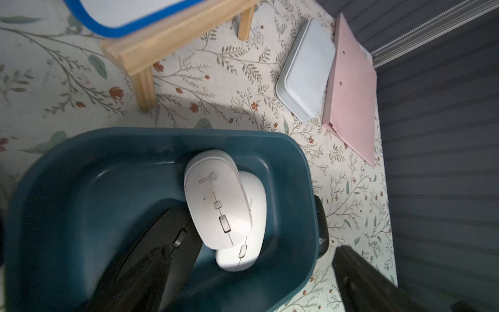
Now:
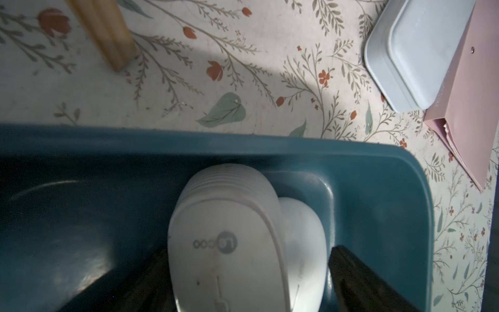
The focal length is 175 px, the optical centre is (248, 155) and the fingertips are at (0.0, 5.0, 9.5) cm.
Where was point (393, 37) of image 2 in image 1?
[286, 82]
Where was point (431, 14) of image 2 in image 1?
[306, 69]
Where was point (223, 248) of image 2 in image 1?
[213, 178]
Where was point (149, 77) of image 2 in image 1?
[161, 113]
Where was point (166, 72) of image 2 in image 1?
[169, 111]
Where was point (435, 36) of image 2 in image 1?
[310, 80]
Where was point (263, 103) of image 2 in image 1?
[221, 122]
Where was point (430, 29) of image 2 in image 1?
[306, 76]
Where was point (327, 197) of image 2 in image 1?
[265, 170]
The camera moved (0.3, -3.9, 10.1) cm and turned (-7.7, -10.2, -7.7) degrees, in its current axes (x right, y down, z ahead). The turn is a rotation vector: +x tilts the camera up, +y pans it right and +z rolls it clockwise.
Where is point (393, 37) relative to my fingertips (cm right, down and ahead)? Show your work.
Match in image 1: (286, 82)
Lens distortion: small
Without the rotation = (286, 82) rotated by (7.7, 10.2, 7.7) degrees = (337, 56)
Shift in x = 337 − 393 = -56 px
Pixels from centre = 337 − 248 = 89 px
Depth = (focal length × move right − pixels from centre × move ahead) ÷ shift = (175 × 0.3 − 89 × 10.1) ÷ (-56) = (52.5 − 898.9) ÷ (-56) = -846.4 ÷ (-56) = 15.1 cm
Right of the camera ≈ 12.5 cm
Down from the camera ≈ -9.6 cm
Offset = (right, down, depth) − fingertips = (12.5, -9.6, 15.1) − (0.0, 5.0, 9.5) = (12.5, -14.6, 5.6) cm
Between the fingers? no
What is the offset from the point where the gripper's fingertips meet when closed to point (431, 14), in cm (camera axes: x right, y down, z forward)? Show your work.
Match in image 1: (306, 69)
Lens distortion: small
Without the rotation = (306, 69) rotated by (7.7, 10.2, 7.7) degrees = (365, 40)
Shift in x = 365 − 431 = -66 px
Pixels from centre = 365 − 248 = 117 px
Depth = (focal length × move right − pixels from centre × move ahead) ÷ shift = (175 × 0.3 − 117 × 10.1) ÷ (-66) = (52.5 − 1181.7) ÷ (-66) = -1129.2 ÷ (-66) = 17.1 cm
Right of the camera ≈ 17.9 cm
Down from the camera ≈ -12.9 cm
Offset = (right, down, depth) − fingertips = (17.9, -12.9, 17.1) − (0.0, 5.0, 9.5) = (17.9, -17.9, 7.6) cm
Between the fingers? no
